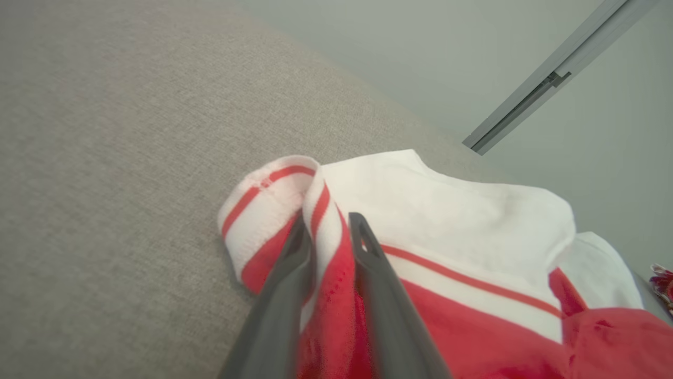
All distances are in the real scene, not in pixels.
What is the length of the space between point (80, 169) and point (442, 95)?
63.4 cm

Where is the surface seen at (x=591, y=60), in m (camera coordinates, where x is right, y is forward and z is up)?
(0.498, 0.477, 0.273)

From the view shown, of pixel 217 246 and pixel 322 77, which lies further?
pixel 322 77

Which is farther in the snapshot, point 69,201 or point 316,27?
point 316,27

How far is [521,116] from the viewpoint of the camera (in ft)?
1.896

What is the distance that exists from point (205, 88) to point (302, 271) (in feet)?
0.495

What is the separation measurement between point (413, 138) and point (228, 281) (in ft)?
0.730

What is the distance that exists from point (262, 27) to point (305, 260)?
306mm

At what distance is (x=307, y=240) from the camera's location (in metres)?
0.083

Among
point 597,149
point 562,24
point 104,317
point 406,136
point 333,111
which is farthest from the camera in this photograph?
point 597,149

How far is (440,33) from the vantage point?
508 mm

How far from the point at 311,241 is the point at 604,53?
70.9 centimetres

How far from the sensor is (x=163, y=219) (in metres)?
0.104

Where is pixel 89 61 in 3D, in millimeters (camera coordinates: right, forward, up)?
(-141, 139, 79)

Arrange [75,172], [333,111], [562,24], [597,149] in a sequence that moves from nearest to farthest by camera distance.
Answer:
[75,172] < [333,111] < [562,24] < [597,149]

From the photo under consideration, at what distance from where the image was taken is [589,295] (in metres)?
0.166

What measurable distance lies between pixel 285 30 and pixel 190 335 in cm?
64.9

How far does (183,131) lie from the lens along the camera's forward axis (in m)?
0.135

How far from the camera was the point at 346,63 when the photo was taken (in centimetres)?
58.5

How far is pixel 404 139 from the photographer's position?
0.811 ft

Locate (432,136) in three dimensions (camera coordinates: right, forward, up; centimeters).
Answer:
(11.2, 29.8, 7.4)

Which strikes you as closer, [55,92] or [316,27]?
[55,92]

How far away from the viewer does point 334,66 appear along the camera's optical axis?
309mm
